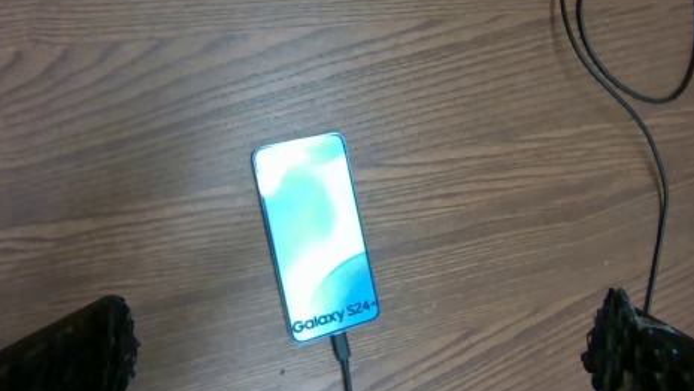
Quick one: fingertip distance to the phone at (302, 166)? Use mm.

roughly 300 millimeters

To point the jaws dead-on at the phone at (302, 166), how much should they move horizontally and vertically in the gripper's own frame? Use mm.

55 millimeters to the left; 108 millimeters down

